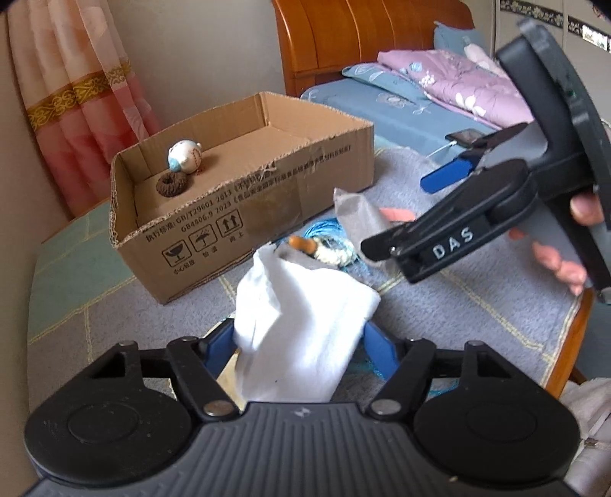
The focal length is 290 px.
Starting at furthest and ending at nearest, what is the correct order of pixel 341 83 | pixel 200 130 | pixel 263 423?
pixel 341 83 → pixel 200 130 → pixel 263 423

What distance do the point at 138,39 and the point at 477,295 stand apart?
3.986 feet

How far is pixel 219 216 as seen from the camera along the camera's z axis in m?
0.210

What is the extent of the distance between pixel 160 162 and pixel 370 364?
0.387 m

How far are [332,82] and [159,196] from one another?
103.7 cm

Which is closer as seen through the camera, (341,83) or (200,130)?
(200,130)

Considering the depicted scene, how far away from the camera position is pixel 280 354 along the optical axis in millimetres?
132

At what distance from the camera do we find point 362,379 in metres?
0.170

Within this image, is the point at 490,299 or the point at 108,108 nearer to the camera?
the point at 490,299

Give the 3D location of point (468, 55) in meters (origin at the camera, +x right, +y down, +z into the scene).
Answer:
(0.958, -1.163, 1.117)

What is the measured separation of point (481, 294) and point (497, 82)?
107.1cm

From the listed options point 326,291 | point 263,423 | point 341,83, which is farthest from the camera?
point 341,83

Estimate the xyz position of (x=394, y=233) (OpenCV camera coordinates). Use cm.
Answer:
(5.7, -1.5, 17.0)

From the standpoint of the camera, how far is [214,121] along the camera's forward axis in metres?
0.386

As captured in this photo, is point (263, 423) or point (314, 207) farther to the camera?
point (314, 207)

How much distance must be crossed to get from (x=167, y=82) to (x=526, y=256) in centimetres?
118.8

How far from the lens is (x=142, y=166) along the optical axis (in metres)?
0.357

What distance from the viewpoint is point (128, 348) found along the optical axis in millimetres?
83

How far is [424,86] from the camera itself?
816mm

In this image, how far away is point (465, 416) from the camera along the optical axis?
0.168 feet

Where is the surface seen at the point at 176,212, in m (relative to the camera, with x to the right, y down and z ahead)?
(-0.088, -0.031, 0.185)

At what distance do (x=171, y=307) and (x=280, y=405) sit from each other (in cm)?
19.5

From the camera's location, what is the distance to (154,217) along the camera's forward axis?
11.43 inches
